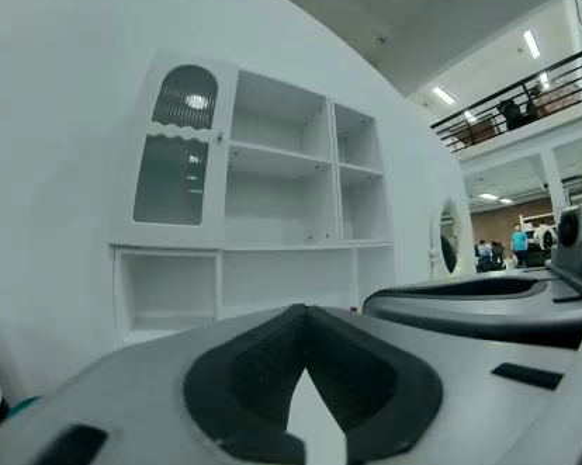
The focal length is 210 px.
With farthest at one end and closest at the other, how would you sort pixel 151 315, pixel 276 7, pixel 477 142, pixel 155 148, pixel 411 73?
pixel 411 73
pixel 477 142
pixel 276 7
pixel 151 315
pixel 155 148

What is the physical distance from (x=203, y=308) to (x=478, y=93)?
676.1 cm

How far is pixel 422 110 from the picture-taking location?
5.026 m

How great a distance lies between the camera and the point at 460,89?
12.142 feet

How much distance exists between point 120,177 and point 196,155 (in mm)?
217

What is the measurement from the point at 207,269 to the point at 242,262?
0.457 ft

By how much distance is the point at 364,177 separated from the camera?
92.2 cm

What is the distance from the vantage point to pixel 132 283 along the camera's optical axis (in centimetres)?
60.7

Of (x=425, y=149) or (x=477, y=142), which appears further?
(x=477, y=142)

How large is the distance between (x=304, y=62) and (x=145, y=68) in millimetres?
908

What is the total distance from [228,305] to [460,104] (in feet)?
22.942

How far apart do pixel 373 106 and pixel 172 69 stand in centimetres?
131.3

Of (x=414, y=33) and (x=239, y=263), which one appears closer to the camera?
(x=239, y=263)

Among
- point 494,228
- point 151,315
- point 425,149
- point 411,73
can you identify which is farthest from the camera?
point 494,228

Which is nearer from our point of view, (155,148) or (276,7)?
(155,148)

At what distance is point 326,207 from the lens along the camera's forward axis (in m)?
0.803

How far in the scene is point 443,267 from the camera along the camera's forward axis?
1.393m

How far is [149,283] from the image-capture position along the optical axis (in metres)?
0.677

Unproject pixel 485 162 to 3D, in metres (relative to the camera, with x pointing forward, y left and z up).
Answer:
(2.894, -3.599, 1.189)

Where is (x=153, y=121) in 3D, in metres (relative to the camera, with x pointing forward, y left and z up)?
(0.507, 0.404, 0.309)

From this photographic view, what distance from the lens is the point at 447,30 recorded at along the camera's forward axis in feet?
8.147

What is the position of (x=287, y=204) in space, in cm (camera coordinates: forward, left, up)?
(93.9, 1.6, 12.5)

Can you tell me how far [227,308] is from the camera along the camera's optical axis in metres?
0.800
